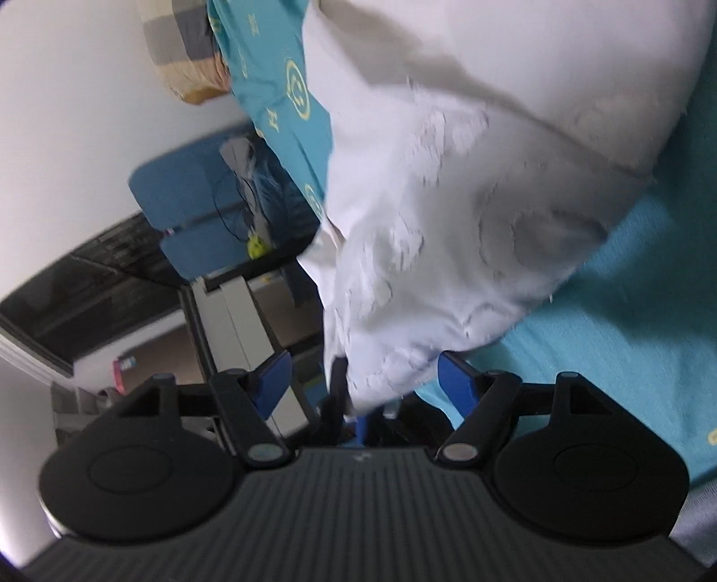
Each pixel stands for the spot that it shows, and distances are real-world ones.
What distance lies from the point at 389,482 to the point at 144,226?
180.5cm

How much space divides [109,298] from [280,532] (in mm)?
2243

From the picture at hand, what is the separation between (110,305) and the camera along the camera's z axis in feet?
5.47

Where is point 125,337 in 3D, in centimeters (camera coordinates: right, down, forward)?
(-168.1, 41.8, 188.6)

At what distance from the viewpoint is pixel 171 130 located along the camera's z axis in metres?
1.09

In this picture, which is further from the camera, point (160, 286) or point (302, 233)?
point (160, 286)

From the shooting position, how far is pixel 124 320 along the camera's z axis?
1830 mm

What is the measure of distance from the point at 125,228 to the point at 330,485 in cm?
178.5

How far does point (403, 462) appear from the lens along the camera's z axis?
2.13 inches

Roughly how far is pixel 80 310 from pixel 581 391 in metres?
2.39

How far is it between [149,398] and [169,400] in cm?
1.0

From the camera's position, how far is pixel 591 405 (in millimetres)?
69

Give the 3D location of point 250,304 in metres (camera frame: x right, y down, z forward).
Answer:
(-0.315, 0.072, 0.886)

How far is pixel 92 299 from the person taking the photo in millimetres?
1552

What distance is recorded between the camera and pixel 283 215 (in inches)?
46.36

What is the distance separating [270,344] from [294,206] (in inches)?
22.12

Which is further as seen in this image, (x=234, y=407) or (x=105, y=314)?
(x=105, y=314)

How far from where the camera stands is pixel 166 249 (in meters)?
1.42

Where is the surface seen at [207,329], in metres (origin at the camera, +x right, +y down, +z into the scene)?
(-0.426, 0.139, 0.828)

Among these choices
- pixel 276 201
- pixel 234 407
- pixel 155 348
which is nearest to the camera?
pixel 234 407

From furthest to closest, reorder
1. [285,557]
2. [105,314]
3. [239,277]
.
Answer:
[105,314], [239,277], [285,557]

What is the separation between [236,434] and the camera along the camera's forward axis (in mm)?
62

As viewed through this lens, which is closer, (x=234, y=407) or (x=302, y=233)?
(x=234, y=407)
